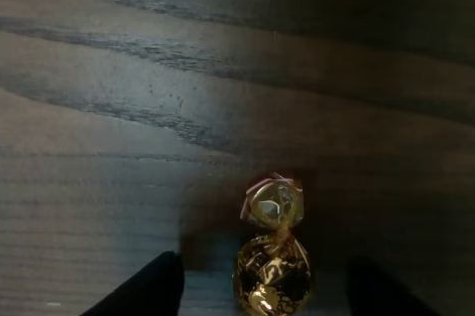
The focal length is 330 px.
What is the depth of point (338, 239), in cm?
10.1
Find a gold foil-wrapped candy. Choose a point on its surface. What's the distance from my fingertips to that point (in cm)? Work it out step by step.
Where the fingertips would meet: at (269, 254), depth ≈ 9.9 cm
Gold foil-wrapped candy: at (271, 277), depth ≈ 8.7 cm
Ahead = object depth - fingertip depth = 8.7 - 9.9 = -1.2 cm
Right of the fingertips ≈ 0.1 cm
Down from the fingertips ≈ 0.2 cm
Distance = √(ahead² + right² + down²) = √((-1.2)² + 0.1² + 0.2²) = 1.2 cm
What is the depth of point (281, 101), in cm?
9.2
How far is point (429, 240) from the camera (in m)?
0.101
